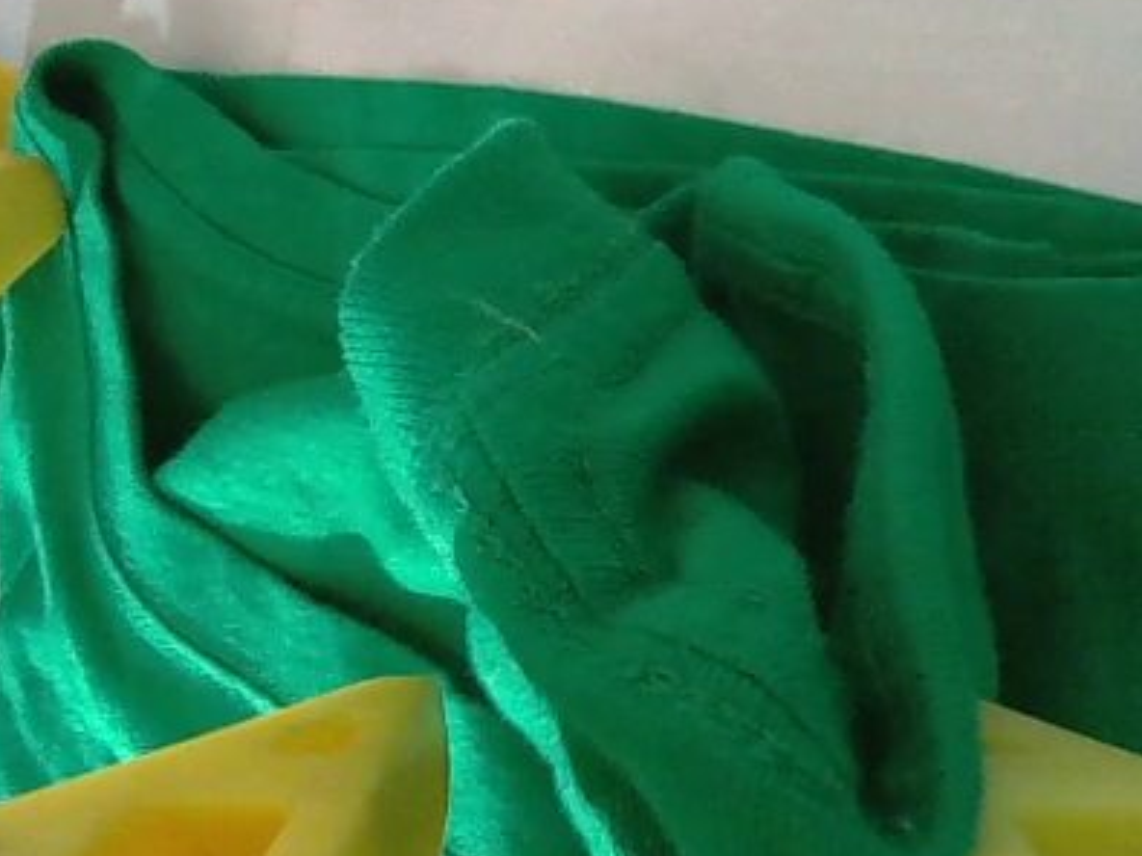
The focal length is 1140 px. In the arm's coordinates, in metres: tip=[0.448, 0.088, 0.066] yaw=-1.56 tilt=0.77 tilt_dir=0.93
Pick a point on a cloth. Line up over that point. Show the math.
Cloth: at (744, 449)
Spot straight below the gripper: (917, 600)
Gap right in the picture ≈ -0.001 m
Gap up in the picture ≈ 0.022 m
Picture right, in the arm's axes = (cos(yaw), sin(yaw)) = (cos(-1.56), sin(-1.56)) = (0.011, -1.000)
Picture up, in the arm's axes = (-sin(yaw), cos(yaw)) = (1.000, 0.011)
Move = gap right × picture right + gap up × picture up = -0.001 × (0.011, -1.000) + 0.022 × (1.000, 0.011) = (0.022, 0.001) m
New position = tip + move = (0.448, 0.088) + (0.022, 0.001) = (0.470, 0.089) m
Length of the move = √(0.022² + 0.001²) = 0.022 m
Lined up already (within 0.02 m)? 0.022 ≥ 0.02, so no
